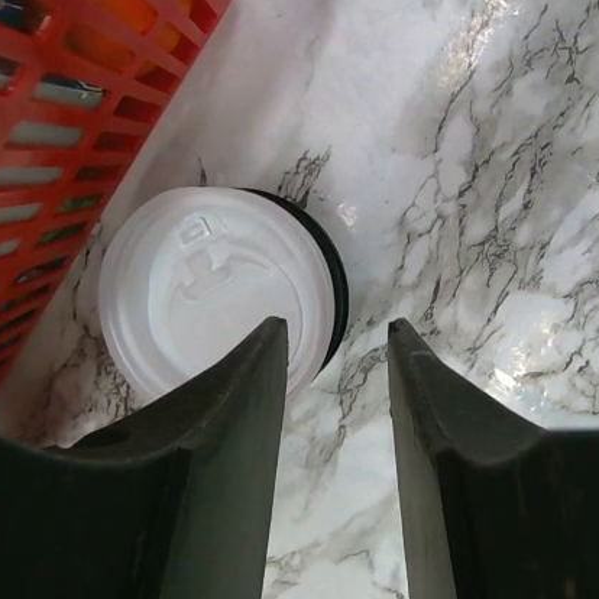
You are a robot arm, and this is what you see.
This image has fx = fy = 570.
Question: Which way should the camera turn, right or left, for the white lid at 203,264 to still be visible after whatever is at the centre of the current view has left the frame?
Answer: Left

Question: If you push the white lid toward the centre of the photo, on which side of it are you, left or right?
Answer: Left

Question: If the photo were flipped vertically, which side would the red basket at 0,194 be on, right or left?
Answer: Left

